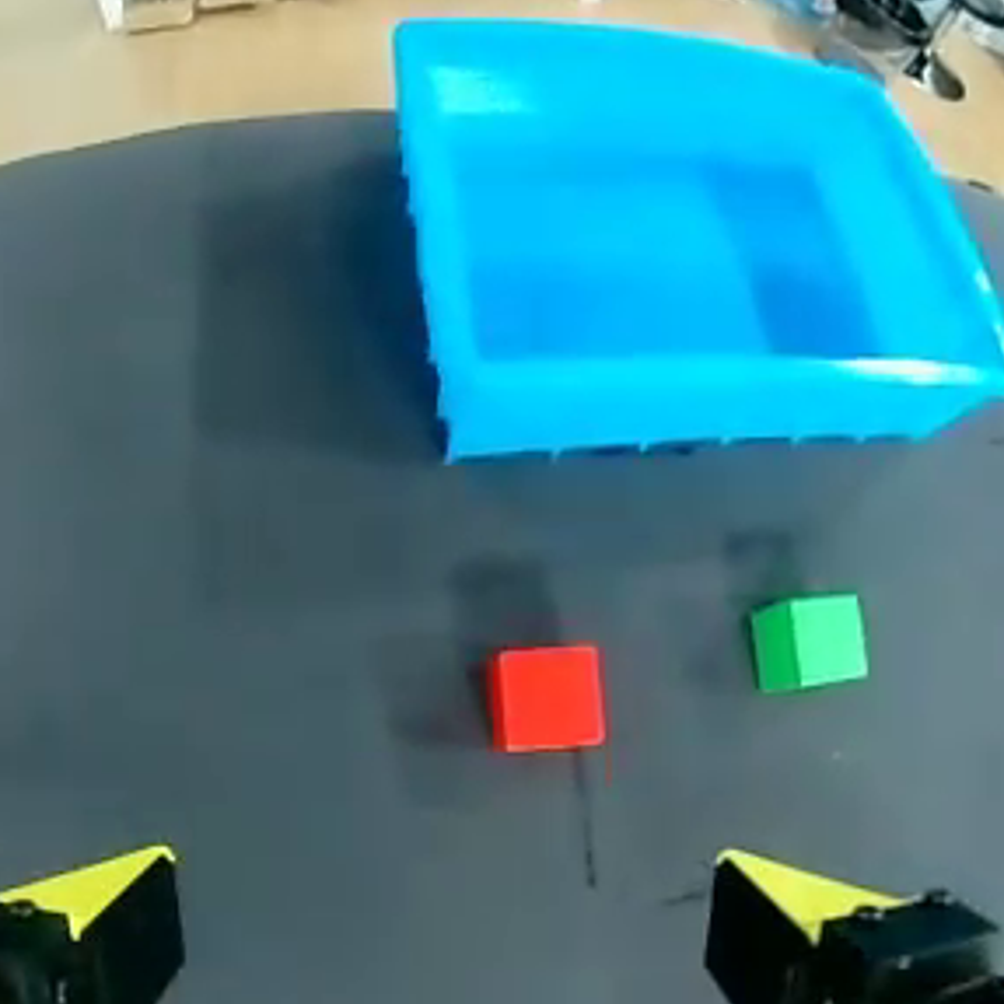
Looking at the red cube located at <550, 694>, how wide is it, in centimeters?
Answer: Best guess: 3.4 cm.
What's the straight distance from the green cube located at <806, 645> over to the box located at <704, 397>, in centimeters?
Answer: Just about 8.8 cm.
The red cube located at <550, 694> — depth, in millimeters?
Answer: Looks like 215 mm.
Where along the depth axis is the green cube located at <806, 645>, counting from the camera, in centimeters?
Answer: 22.2 cm from the camera.
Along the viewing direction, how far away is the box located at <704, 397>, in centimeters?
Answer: Looks like 20.7 cm.
